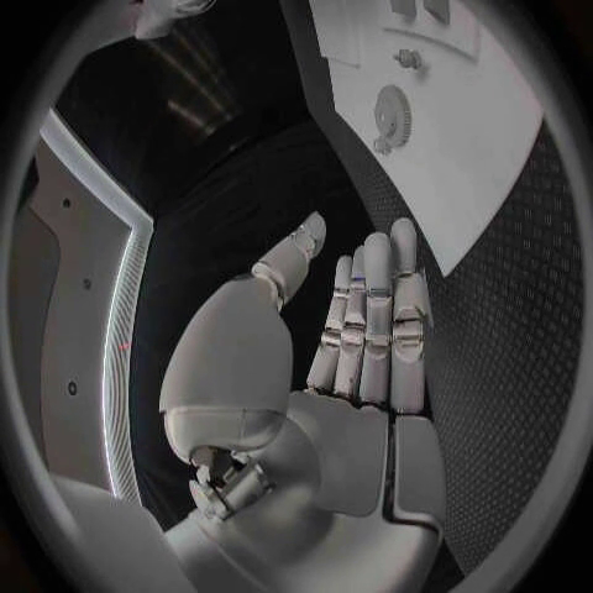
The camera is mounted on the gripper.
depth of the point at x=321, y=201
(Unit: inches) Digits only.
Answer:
42.4
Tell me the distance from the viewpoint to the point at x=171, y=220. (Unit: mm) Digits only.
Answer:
1649
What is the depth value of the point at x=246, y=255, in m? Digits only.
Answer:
1.087
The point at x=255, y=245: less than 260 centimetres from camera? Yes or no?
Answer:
Yes.
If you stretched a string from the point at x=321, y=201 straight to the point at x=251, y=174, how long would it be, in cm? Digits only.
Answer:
80.5
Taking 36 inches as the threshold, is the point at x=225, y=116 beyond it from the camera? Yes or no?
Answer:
Yes.
